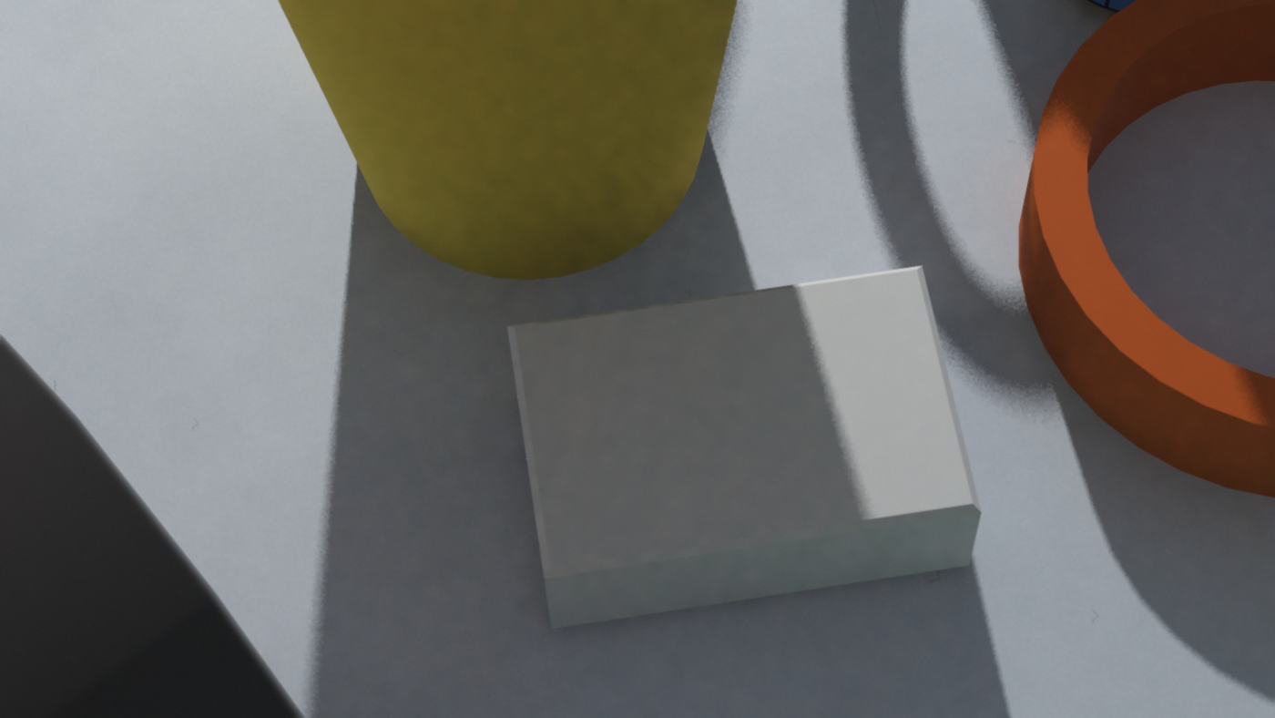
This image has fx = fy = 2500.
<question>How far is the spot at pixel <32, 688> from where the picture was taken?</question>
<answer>20.1 centimetres</answer>
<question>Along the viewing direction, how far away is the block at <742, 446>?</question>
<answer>40.1 centimetres</answer>
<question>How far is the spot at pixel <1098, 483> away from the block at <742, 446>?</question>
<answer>6.5 centimetres</answer>
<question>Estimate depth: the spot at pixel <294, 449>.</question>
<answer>42.8 centimetres</answer>
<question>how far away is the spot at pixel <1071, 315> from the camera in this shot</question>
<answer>41.6 centimetres</answer>
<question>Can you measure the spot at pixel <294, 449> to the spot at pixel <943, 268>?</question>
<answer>11.8 centimetres</answer>
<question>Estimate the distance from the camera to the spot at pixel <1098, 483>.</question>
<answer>42.2 centimetres</answer>
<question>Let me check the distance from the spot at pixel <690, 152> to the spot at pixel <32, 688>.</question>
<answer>24.7 centimetres</answer>
